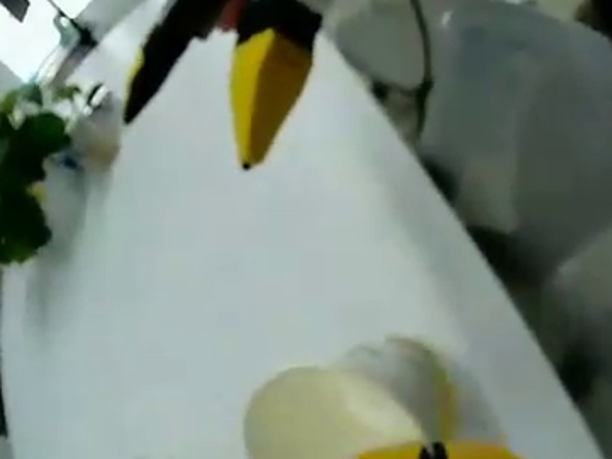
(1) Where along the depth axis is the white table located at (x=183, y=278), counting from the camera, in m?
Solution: About 0.394 meters
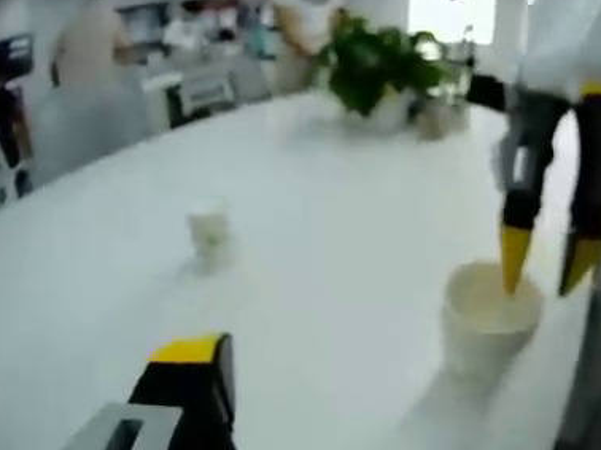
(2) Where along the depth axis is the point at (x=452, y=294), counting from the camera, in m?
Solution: About 0.222 meters
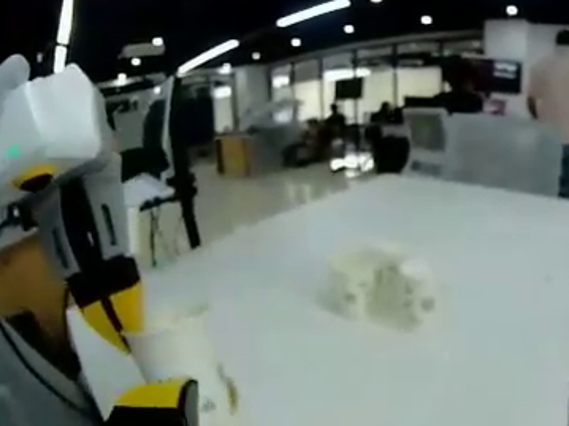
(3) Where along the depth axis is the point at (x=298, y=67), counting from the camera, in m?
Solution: About 5.779 meters
